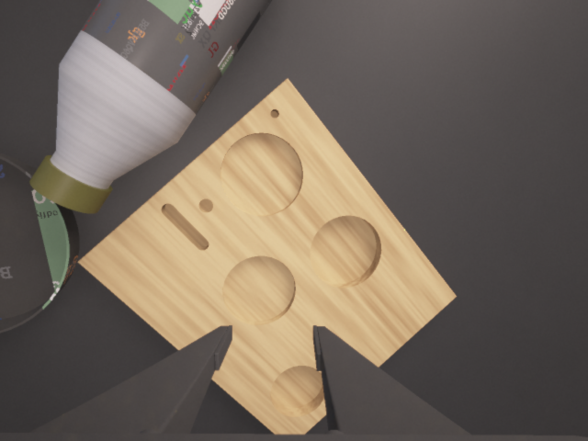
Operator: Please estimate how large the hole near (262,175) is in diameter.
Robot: 1.9 in
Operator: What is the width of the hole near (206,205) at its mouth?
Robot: 0.3 in
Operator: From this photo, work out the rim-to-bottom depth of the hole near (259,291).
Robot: 0.2 in
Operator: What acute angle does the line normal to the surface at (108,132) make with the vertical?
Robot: 31°
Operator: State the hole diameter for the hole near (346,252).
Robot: 1.9 in
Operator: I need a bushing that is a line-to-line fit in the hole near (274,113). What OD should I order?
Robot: 0.2 in
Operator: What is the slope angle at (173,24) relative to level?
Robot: 15°
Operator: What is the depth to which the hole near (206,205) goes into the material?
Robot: 0.2 in
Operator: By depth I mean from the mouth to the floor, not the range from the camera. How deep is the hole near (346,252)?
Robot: 0.3 in
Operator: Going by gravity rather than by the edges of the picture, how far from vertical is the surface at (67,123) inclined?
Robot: 56°
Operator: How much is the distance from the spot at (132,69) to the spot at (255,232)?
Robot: 4.0 in
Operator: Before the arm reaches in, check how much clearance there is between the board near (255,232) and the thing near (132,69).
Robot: 0.5 in
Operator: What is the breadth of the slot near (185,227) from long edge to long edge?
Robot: 0.3 in
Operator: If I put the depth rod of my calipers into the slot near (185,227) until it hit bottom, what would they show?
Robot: 0.4 in
